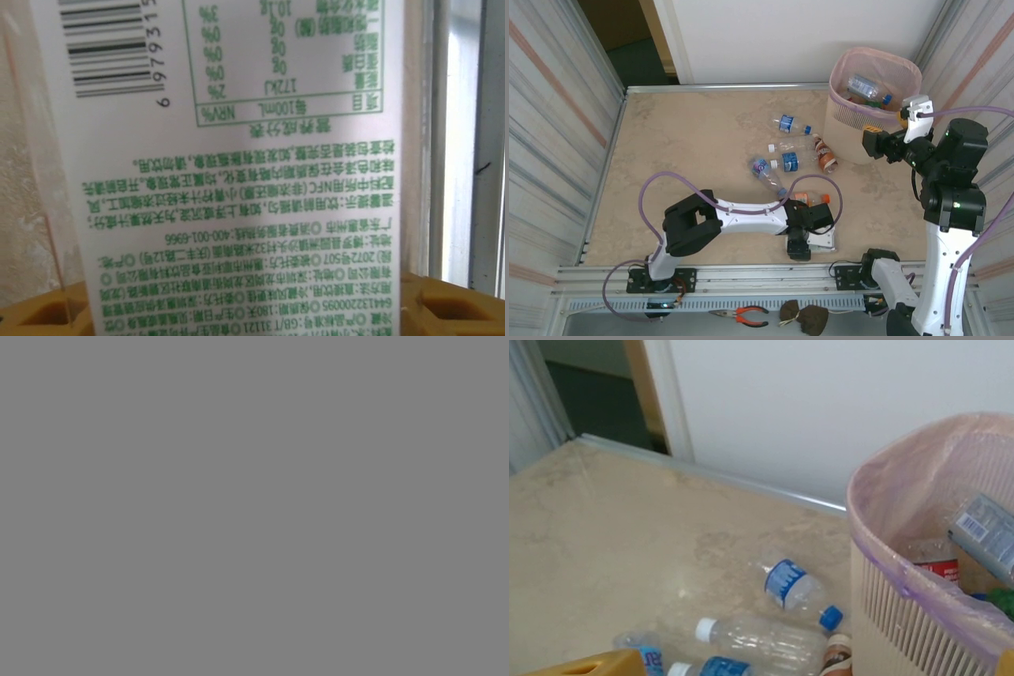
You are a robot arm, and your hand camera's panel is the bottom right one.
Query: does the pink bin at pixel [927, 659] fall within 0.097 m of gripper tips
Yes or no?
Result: No.
